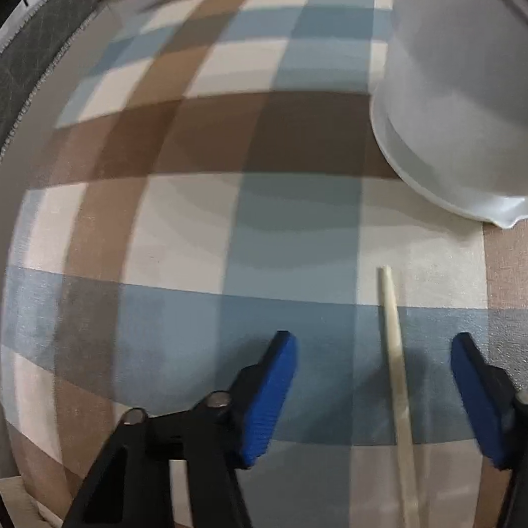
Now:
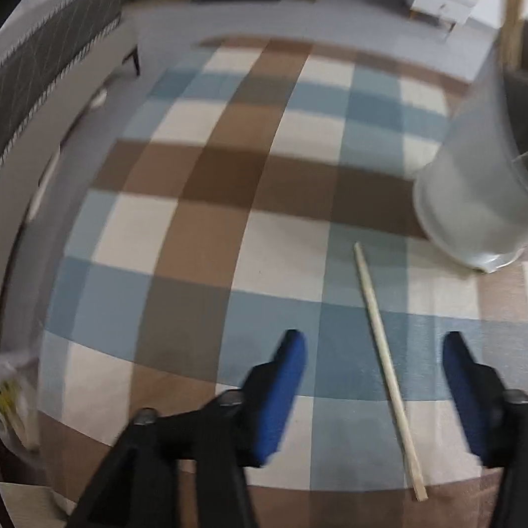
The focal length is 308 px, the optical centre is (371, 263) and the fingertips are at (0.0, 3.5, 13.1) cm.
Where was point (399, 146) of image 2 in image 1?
[363, 56]
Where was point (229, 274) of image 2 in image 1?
[120, 263]
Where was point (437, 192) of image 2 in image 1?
[396, 103]
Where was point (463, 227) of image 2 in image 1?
[445, 150]
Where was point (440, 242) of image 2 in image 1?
[414, 180]
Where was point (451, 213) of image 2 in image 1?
[421, 130]
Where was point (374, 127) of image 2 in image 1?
[328, 40]
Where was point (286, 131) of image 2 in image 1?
[212, 68]
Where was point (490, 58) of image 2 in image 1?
out of view
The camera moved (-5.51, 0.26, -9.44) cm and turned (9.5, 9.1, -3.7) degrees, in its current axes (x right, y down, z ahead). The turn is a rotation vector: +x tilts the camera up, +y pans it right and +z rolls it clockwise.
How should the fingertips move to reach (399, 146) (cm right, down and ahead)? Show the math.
Match in image 1: (363, 56)
Lens distortion: significant, but it mostly cancels in the depth
Corrected for the turn = (363, 56) rotated by (-9.5, -9.1, 3.7) degrees = (327, 120)
Disparity in x = 327 - 399 = -72 px
Pixels from centre = 327 - 371 = -44 px
Depth = (focal length * move right - pixels from centre * move ahead) / disparity = (308 * (-5.51) - (-44) * (-9.44)) / (-72) = (-1697.08 - 415.36) / (-72) = -2112.44 / (-72) = 29.3 cm
Right of the camera ≈ 2.8 cm
Down from the camera ≈ -11.8 cm
From the fingertips = (right, down, depth) - fingertips = (2.8, -11.8, 29.3) - (0.0, 3.5, 13.1) = (2.8, -15.3, 16.2) cm
If I closed now, would that point be between the fingertips? no
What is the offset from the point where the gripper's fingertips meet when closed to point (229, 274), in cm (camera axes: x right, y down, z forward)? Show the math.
Match in image 1: (120, 263)
Lens distortion: too large to triangulate
Depth ≈ 19.6 cm
Right of the camera ≈ -9.8 cm
Down from the camera ≈ 0.7 cm
From the fingertips = (right, down, depth) - fingertips = (-9.8, 0.7, 19.6) - (0.0, 3.5, 13.1) = (-9.8, -2.8, 6.5) cm
If I closed now, would that point be between the fingertips? no
